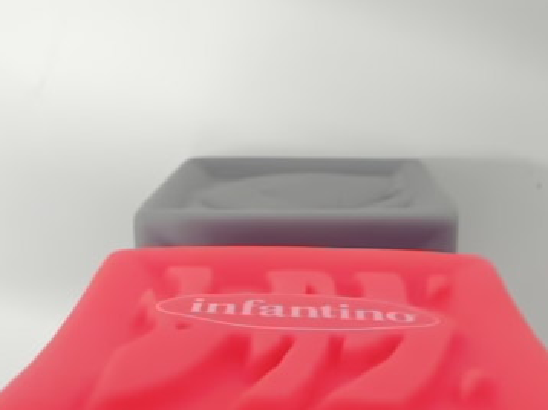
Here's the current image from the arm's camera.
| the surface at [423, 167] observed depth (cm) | 18 |
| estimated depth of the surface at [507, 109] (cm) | 17 |
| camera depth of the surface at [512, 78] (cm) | 17 |
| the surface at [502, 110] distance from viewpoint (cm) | 17 |
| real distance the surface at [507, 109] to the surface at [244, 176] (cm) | 6 |
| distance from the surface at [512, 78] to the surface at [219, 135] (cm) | 7 |
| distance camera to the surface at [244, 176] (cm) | 17 |
